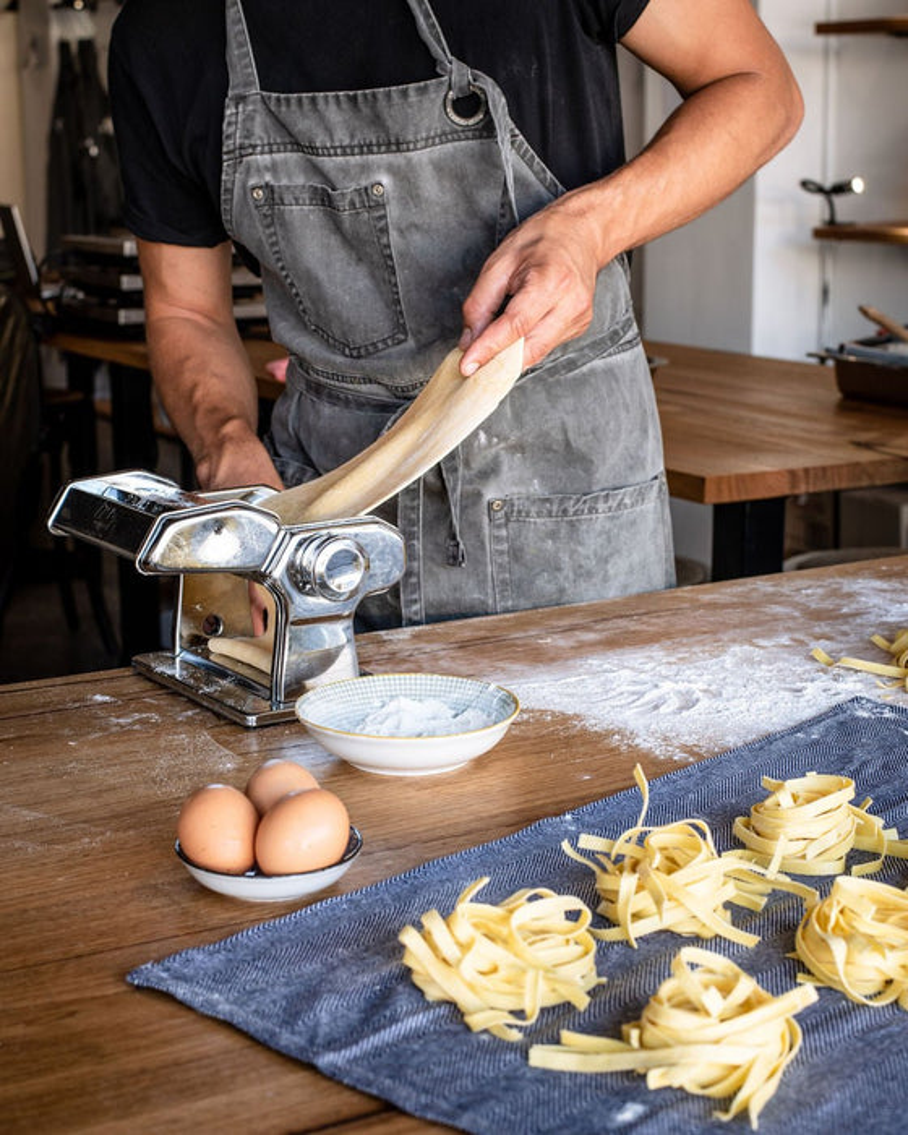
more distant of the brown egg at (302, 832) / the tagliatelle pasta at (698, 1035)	The brown egg
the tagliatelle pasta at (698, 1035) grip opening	0.08 m
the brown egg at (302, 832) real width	0.05 m
